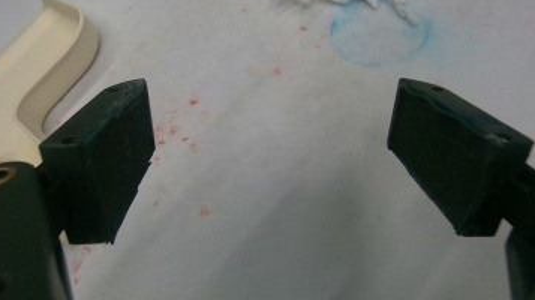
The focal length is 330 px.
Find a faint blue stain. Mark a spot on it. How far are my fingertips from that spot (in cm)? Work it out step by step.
Where the fingertips would meet: at (269, 106), depth ≈ 10.8 cm
Faint blue stain: at (376, 41), depth ≈ 15.5 cm
Ahead = object depth - fingertip depth = 15.5 - 10.8 = 4.7 cm
Right of the fingertips ≈ 5.3 cm
Down from the fingertips ≈ -3.3 cm
Straight-line distance = √(ahead² + right² + down²) = √(4.7² + 5.3² + (-3.3)²) = 7.8 cm
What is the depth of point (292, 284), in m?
0.114
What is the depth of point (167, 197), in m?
0.146
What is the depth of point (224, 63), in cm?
17.6
